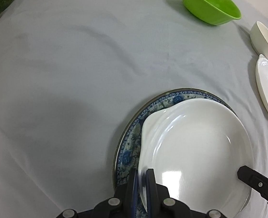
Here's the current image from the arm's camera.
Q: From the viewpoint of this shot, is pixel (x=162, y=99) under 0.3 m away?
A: yes
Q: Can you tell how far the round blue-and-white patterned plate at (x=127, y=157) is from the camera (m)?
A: 0.123 m
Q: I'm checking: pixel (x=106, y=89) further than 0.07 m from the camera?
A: yes
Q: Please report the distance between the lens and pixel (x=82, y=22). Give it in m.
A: 0.163 m
